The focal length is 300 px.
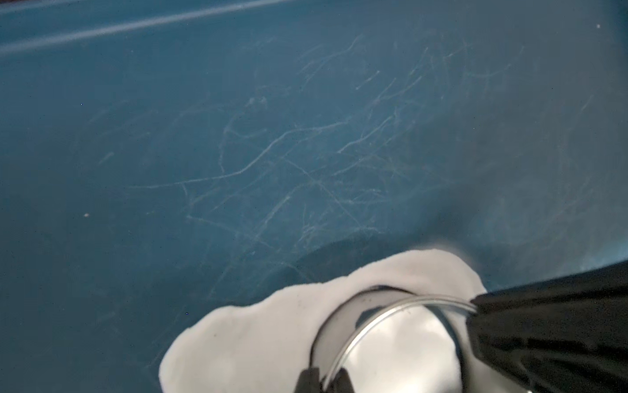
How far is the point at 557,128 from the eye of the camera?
0.530 ft

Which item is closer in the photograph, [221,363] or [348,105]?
[221,363]

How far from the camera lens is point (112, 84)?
0.488 ft

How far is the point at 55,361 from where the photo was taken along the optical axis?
0.417 feet

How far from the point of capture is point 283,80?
155 millimetres

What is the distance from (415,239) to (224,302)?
0.095 meters

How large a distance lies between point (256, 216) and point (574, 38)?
206mm

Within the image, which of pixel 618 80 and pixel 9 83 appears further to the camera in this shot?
pixel 618 80

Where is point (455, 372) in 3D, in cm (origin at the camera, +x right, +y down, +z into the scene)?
(5.8, 6.8, 11.5)

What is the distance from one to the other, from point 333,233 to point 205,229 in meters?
0.060

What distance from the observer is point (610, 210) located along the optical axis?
0.511ft

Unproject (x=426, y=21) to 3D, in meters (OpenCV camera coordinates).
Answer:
(0.062, -0.089, 0.167)

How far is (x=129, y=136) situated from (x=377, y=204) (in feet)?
0.399

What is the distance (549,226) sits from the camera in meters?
0.152

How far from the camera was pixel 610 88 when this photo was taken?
0.555ft

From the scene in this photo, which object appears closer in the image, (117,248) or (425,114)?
(117,248)

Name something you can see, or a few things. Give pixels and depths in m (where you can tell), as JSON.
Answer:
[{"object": "metal ring cutter", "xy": [393, 311]}, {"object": "dumpling wrapper", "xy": [406, 371], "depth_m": 0.114}, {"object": "dough", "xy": [241, 371], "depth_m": 0.126}, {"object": "blue tray", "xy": [232, 141], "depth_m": 0.148}]

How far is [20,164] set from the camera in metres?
0.139
